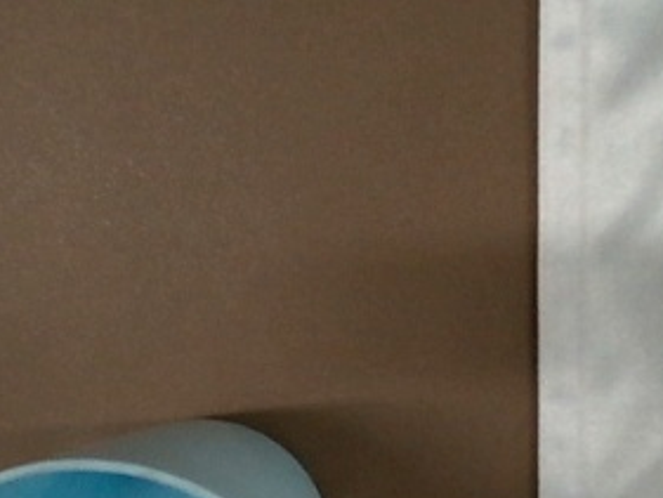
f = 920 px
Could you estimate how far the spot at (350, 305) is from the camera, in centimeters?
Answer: ~21.1 cm.
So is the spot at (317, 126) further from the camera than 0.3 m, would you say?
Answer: No.
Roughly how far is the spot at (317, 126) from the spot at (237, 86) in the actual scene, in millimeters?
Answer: ~20 mm.
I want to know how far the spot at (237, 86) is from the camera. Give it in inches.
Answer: ~8.4 in.
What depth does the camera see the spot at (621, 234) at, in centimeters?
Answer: ~20.5 cm.
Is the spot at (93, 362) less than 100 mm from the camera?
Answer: No.
